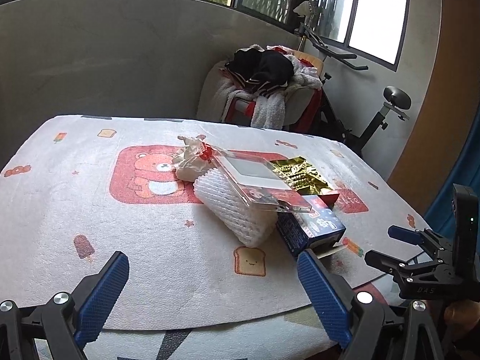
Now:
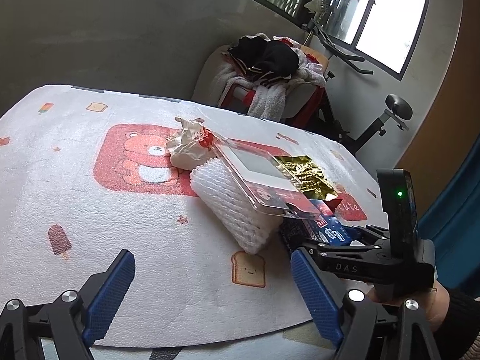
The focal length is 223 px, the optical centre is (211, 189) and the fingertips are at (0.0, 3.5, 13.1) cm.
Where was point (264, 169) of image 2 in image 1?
[258, 173]
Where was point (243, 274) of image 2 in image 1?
[245, 265]
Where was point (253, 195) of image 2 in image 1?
[246, 196]
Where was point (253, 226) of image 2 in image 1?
[250, 222]
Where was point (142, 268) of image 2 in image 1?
[156, 265]
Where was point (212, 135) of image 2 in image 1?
[211, 149]
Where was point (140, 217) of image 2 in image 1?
[152, 224]
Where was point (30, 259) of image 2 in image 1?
[59, 264]
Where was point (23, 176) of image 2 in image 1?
[46, 196]
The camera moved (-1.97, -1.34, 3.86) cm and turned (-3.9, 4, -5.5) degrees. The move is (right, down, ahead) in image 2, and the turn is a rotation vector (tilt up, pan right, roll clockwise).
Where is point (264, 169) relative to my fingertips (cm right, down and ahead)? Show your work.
Match in image 1: (258, 173)
Lens distortion: small
With the camera's turn undone = (258, 173) rotated by (3.9, -4, 5.5) degrees = (244, 162)
Parallax in x = 244 − 264 = -20 px
Pixels from centre = 244 − 211 = 33 px
Depth = (focal length × move right − pixels from centre × move ahead) / parallax = (223 × (-1.97) − 33 × 3.86) / (-20) = (-439.31 − 127.38) / (-20) = -566.69 / (-20) = 28.3 cm
Right of the camera ≈ 6.9 cm
Down from the camera ≈ -2.6 cm
From the fingertips = (right, down, depth) − fingertips = (6.9, -2.6, 28.3) − (0.0, 3.5, 13.1) = (6.9, -6.1, 15.2) cm
Would closing now pinch that exact spot? no
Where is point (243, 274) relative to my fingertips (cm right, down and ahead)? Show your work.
Match in image 1: (245, 265)
Lens distortion: small
With the camera's turn undone = (245, 265) rotated by (3.9, -4, 5.5) degrees = (222, 250)
Parallax in y = 250 − 274 = -24 px
Pixels from centre = 250 − 189 = 61 px
Depth = (focal length × move down − pixels from centre × move ahead) / parallax = (223 × (-1.34) − 61 × 3.86) / (-24) = (-298.82 − 235.46) / (-24) = -534.28 / (-24) = 22.3 cm
Right of the camera ≈ 3.4 cm
Down from the camera ≈ 9.0 cm
From the fingertips = (right, down, depth) − fingertips = (3.4, 9.0, 22.3) − (0.0, 3.5, 13.1) = (3.4, 5.5, 9.2) cm
Would closing now pinch that exact spot? no
